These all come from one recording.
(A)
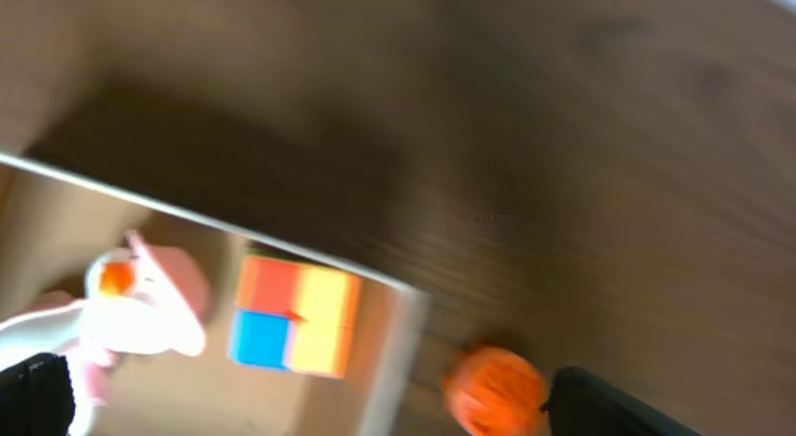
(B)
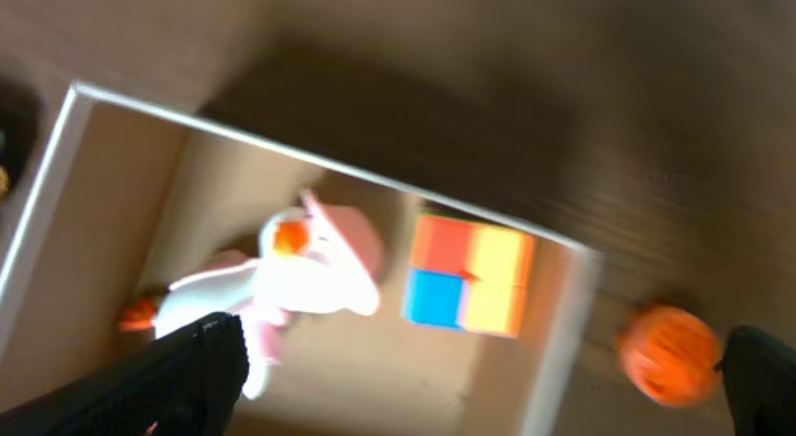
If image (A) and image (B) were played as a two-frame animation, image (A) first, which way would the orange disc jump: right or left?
right
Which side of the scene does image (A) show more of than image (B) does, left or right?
right
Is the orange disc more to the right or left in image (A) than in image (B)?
left
